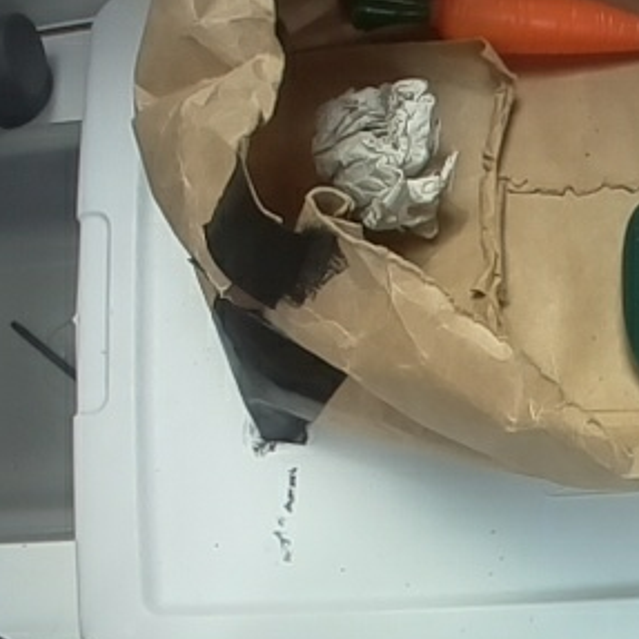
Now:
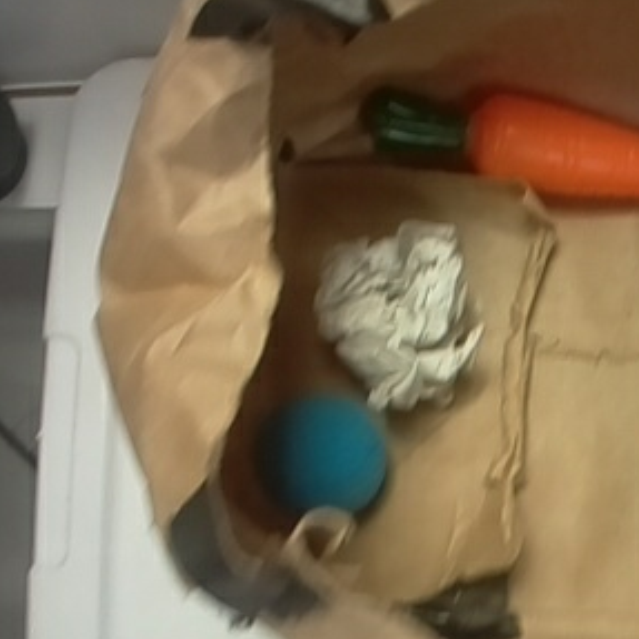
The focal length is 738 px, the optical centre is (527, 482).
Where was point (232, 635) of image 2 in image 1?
[257, 458]
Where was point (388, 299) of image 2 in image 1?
[375, 135]
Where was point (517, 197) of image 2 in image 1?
[478, 51]
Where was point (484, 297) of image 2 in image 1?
[459, 147]
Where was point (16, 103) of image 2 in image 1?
[42, 39]
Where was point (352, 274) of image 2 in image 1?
[343, 117]
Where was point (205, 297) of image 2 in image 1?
[224, 72]
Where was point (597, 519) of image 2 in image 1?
[574, 329]
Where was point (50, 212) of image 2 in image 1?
[76, 122]
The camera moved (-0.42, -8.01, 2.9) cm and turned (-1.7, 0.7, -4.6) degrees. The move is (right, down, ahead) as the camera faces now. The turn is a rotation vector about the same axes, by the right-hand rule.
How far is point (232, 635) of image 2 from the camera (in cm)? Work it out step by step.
Same point in image 1: (257, 458)
Lens distortion: small
Without the rotation = (257, 458) rotated by (1.7, -0.7, 4.6) degrees = (250, 414)
Disparity in y = 414 − 635 = -221 px
Pixels from centre = 414 − 482 = -68 px
Depth = (focal length × move down − pixels from centre × move ahead) / disparity = (738 × (-8.01) − (-68) × 2.9) / (-221) = (-5911.38 − (-197.2)) / (-221) = -5714.18 / (-221) = 25.9 cm
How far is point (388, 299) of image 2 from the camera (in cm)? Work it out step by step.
Same point in image 1: (375, 135)
Lens distortion: too large to triangulate
Estimated depth ≈ 22.8 cm
